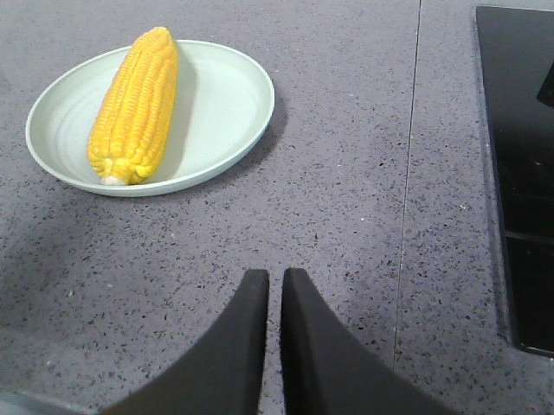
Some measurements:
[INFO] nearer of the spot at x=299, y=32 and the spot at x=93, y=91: the spot at x=93, y=91
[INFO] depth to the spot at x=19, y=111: 15.7 in
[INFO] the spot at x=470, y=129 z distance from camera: 13.6 in
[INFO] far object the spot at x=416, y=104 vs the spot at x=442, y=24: the spot at x=442, y=24
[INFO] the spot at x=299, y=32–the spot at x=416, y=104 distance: 6.9 in
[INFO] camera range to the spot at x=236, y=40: 18.6 in
